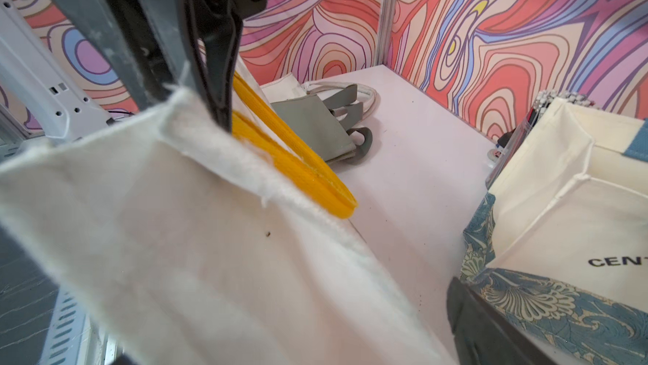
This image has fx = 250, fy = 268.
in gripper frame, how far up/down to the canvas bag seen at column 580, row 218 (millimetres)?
down by 47

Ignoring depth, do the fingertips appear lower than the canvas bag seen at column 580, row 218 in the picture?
yes

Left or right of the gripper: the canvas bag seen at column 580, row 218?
right

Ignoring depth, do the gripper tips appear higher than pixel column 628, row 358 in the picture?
yes

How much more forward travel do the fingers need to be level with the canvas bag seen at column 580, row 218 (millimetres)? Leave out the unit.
104

